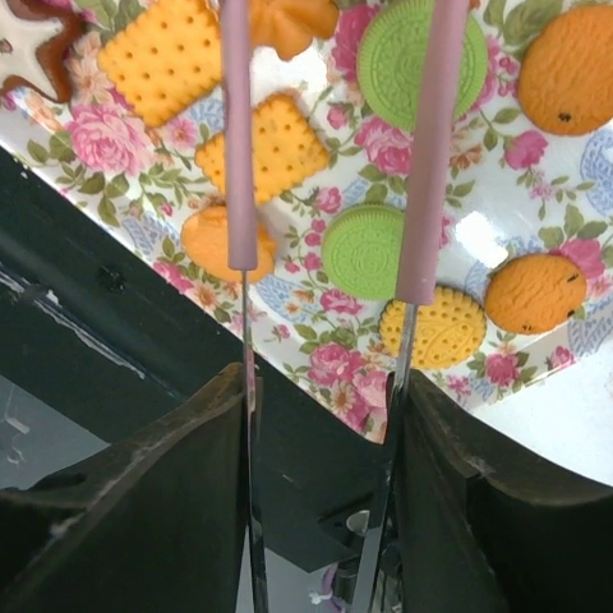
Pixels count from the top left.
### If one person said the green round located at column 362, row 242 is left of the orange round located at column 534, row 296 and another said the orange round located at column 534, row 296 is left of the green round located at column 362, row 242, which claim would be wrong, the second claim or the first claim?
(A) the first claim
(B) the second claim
B

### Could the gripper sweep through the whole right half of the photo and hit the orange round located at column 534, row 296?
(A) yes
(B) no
A

